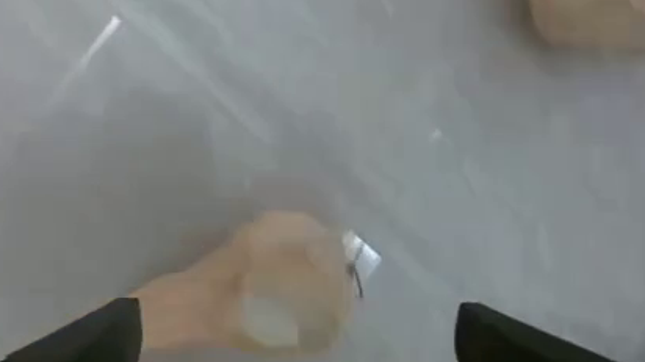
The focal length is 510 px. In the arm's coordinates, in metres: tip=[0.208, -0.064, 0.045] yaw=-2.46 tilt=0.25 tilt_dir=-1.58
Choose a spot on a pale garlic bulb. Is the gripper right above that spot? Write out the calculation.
Pale garlic bulb: pixel (270, 295)
Going straight down, the gripper lands at: (282, 288)
Error right in the picture ≈ -0.003 m
Error up in the picture ≈ -0.002 m
Picture right, in the arm's axes = (cos(yaw), sin(yaw)) = (cos(-2.46), sin(-2.46)) = (-0.777, -0.630)
Picture up, in the arm's axes = (-sin(yaw), cos(yaw)) = (0.630, -0.777)
Move = error right × picture right + error up × picture up = -0.003 × (-0.777, -0.630) + (-0.002) × (0.630, -0.777) = (0.001, 0.003) m
Target = tip + move = (0.208, -0.064) + (0.001, 0.003) = (0.209, -0.061) m
Distance to move = √(0.001² + 0.003²) = 0.003 m
Lined up (within 0.02 m)? 0.003 < 0.02, so yes
